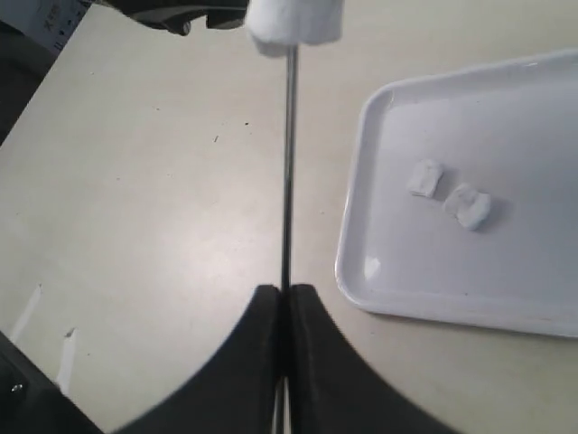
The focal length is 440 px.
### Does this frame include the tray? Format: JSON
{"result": true}

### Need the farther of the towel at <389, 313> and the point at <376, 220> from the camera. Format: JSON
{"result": null}

